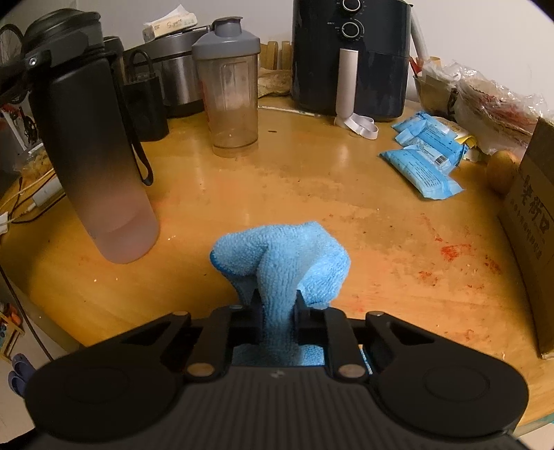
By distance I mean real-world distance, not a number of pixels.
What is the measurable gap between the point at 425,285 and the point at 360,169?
0.196 meters

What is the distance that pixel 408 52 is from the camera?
15.03 inches

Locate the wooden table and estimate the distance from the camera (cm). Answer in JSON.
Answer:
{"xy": [311, 193], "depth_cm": 30.6}

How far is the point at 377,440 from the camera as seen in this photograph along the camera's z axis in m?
0.032

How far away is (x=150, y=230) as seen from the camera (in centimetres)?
23.9

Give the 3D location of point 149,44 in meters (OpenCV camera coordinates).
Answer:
(-0.264, -0.397, 0.382)

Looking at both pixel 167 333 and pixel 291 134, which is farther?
pixel 291 134

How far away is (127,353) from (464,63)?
108.5 centimetres

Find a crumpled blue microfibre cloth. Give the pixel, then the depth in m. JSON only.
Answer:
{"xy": [280, 262], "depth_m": 0.120}

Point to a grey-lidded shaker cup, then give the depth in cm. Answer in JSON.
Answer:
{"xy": [230, 90], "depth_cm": 30.4}

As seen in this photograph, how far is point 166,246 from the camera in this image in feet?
0.819

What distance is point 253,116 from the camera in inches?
13.87

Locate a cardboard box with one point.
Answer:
(533, 215)

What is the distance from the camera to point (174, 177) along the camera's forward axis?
0.342m

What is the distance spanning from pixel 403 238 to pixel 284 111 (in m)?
0.403

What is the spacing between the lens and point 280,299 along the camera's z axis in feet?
0.361

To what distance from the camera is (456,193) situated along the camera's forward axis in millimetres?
289

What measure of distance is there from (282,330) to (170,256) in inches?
6.79

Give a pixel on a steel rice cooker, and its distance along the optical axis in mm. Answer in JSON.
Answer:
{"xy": [172, 72], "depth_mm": 440}

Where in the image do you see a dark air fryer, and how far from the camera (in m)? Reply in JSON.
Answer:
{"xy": [350, 55], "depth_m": 0.352}

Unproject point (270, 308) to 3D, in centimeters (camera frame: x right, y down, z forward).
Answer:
(-0.2, 3.3, 10.9)

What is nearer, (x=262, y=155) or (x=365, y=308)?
(x=365, y=308)

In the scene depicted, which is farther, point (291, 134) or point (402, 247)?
point (291, 134)
